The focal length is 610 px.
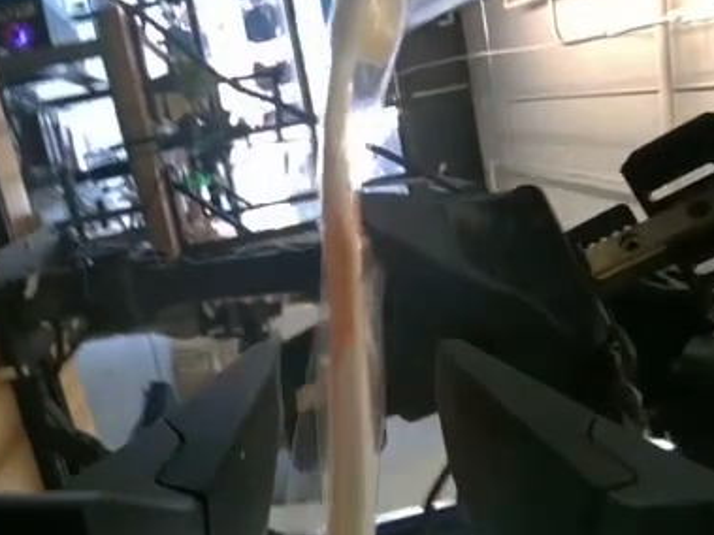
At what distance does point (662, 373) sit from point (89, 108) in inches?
119.63

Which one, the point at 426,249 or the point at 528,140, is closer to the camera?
the point at 426,249

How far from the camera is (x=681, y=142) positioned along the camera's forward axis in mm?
199

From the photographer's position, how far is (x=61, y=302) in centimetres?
59.0

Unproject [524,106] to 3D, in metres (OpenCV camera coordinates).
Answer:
(1.134, -1.100, 4.214)

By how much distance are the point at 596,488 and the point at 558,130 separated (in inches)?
162.84

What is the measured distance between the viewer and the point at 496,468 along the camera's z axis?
0.277 ft

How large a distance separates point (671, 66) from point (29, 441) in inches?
123.48

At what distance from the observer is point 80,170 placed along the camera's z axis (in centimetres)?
278.3

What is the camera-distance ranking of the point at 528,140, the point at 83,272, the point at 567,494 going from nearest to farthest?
the point at 567,494, the point at 83,272, the point at 528,140

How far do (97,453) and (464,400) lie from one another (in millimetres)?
634

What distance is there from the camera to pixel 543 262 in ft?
0.621

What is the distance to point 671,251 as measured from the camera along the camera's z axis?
188 mm

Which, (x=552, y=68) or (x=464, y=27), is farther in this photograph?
(x=464, y=27)

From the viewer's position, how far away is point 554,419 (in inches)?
3.04

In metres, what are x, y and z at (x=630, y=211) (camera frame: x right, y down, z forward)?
(0.088, -0.018, 0.203)

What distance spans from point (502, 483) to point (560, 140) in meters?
4.111

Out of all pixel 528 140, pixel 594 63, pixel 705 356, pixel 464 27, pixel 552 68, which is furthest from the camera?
pixel 464 27

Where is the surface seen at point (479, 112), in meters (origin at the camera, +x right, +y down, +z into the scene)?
(0.960, -1.233, 4.876)

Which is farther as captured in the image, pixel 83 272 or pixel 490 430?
pixel 83 272

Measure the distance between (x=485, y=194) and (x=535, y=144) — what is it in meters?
4.239

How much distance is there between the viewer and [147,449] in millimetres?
66

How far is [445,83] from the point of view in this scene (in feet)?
15.866
